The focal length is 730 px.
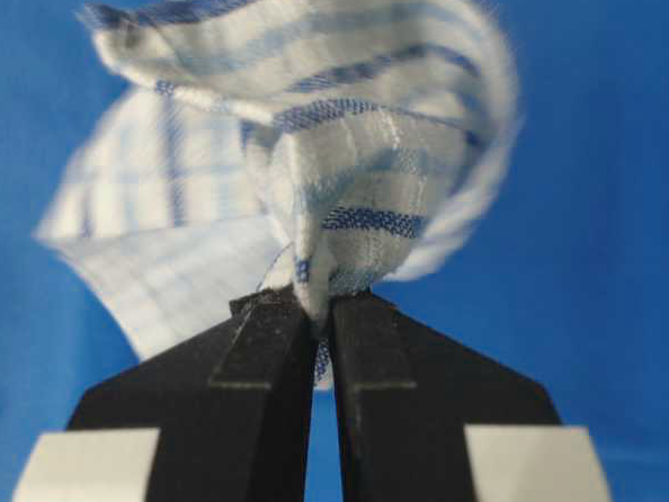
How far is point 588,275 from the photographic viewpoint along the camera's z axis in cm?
33.6

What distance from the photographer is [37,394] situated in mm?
313

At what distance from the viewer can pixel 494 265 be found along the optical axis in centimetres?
33.3

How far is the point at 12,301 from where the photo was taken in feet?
1.036

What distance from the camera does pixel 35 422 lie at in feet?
1.025

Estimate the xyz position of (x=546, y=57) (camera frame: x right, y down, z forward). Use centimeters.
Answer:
(9.8, -8.9, 33.9)

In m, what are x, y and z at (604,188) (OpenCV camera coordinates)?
(0.124, -0.029, 0.339)

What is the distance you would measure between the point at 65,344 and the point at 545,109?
23.9cm

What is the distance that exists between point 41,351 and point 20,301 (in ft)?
0.078

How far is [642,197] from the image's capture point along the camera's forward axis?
339 millimetres

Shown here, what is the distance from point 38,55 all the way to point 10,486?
7.36 inches

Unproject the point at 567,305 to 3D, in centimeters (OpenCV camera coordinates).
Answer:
(10.6, 2.5, 33.5)

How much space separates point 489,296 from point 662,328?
0.083 meters

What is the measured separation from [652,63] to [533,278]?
11.5 cm

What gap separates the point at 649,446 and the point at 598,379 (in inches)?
1.51

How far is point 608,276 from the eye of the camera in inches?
13.26

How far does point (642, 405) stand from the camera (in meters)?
0.334

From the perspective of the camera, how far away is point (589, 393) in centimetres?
33.3
